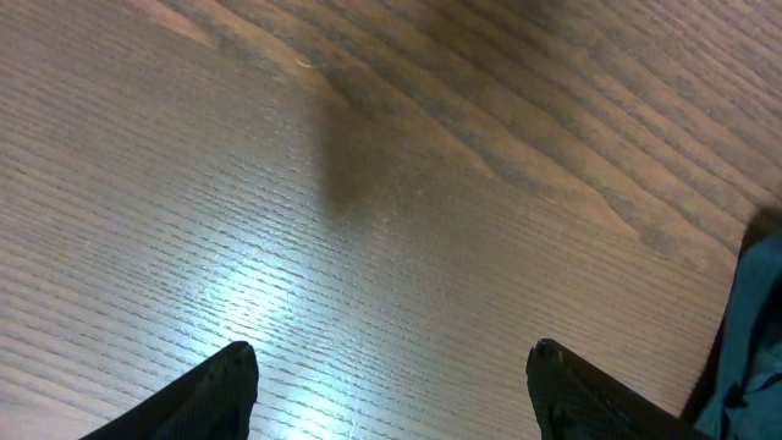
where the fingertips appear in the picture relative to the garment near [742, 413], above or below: above
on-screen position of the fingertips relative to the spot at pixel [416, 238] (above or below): below
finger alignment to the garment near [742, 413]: right by 0.204 meters, down by 0.130 meters
